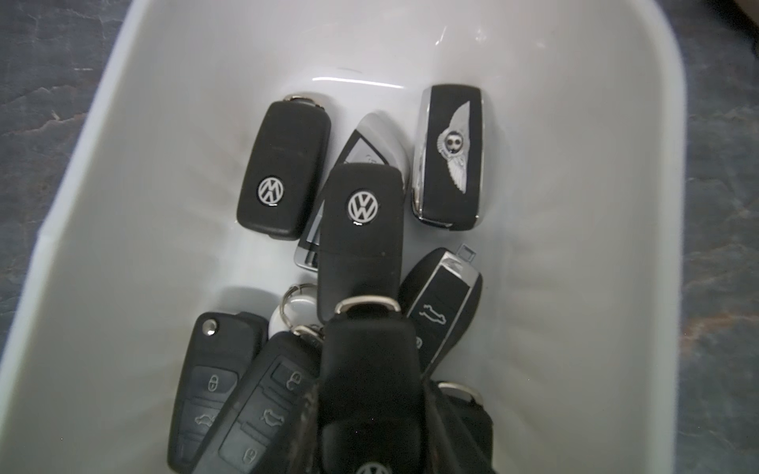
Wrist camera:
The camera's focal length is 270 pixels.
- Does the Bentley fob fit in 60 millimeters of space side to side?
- Yes.
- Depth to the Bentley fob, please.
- 119 millimeters.
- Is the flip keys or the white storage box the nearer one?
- The white storage box.
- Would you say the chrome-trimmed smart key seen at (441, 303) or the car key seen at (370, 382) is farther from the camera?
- The chrome-trimmed smart key.
